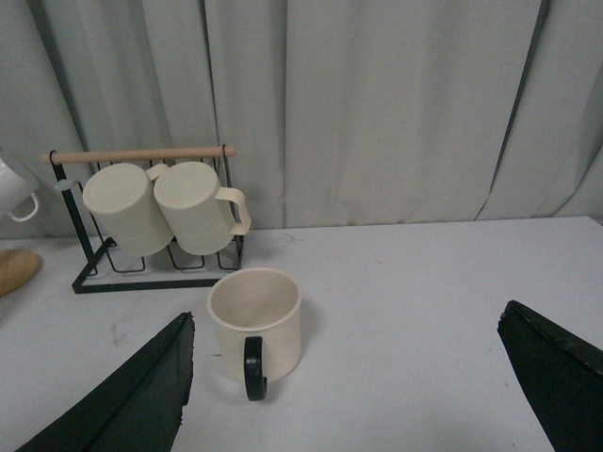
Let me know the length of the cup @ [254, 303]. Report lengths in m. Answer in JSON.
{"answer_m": 0.119}
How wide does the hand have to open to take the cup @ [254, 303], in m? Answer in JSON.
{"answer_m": 0.084}
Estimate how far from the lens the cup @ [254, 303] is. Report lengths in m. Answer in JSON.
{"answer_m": 0.443}
